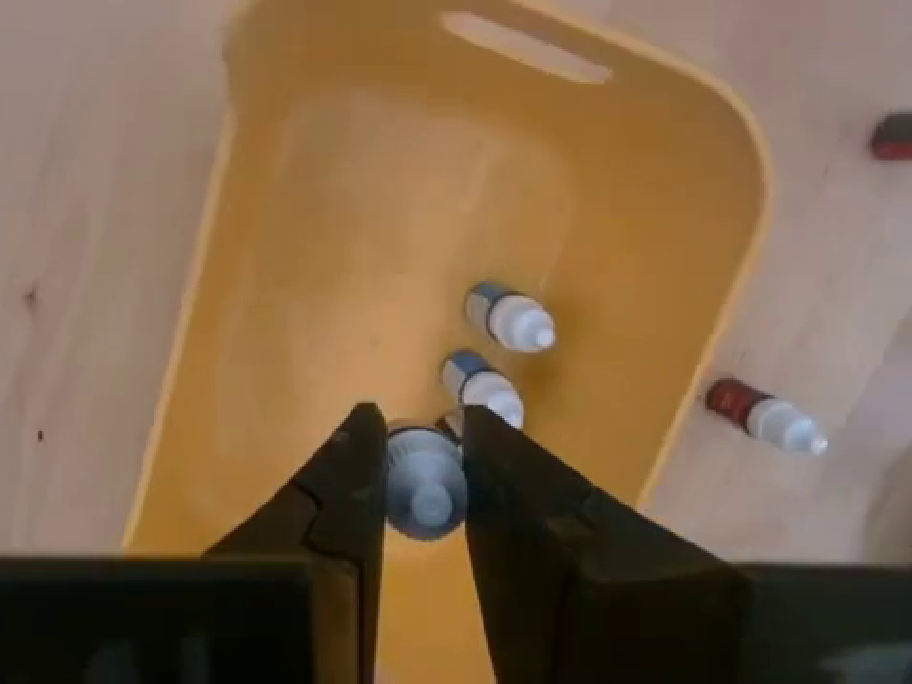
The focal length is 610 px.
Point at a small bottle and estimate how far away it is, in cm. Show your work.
Position in the image: (508, 314)
Edges: (500, 340), (522, 296)
Size in the image = sqrt((522 - 500)^2 + (340 - 296)^2) = 49 px
Real size ≈ 1.6 cm
Distance from the camera = focal length * real size / size in the image = 610 * 1.6 / 49 = 19.9 cm
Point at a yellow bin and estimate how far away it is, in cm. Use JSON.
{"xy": [470, 141], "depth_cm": 21.4}
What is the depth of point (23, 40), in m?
0.187
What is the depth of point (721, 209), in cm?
16.9
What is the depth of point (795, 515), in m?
0.287
